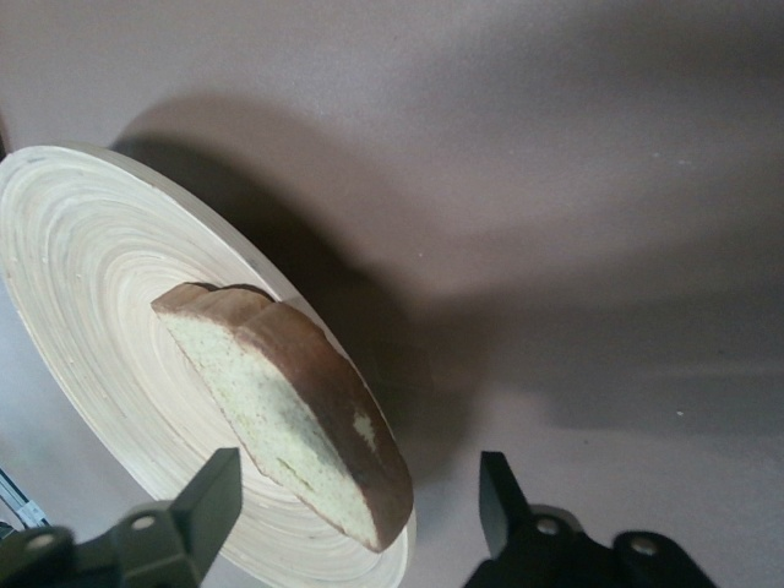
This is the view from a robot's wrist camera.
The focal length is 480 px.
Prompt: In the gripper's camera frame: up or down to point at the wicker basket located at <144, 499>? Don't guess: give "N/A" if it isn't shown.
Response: N/A

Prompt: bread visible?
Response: yes

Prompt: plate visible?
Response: yes

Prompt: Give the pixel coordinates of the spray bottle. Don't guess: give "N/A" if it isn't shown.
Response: N/A

